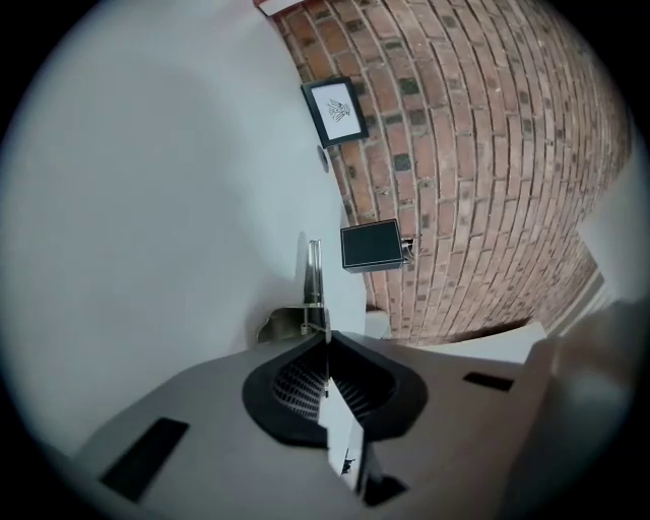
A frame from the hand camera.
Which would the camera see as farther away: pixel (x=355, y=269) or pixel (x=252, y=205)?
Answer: Pixel (x=355, y=269)
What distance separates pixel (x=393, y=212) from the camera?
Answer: 15.7 inches
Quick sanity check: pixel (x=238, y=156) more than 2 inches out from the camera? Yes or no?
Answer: Yes
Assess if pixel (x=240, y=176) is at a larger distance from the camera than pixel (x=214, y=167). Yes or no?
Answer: Yes
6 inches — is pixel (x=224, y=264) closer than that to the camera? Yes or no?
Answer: Yes
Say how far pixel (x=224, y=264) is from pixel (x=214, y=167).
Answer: 2.6 inches
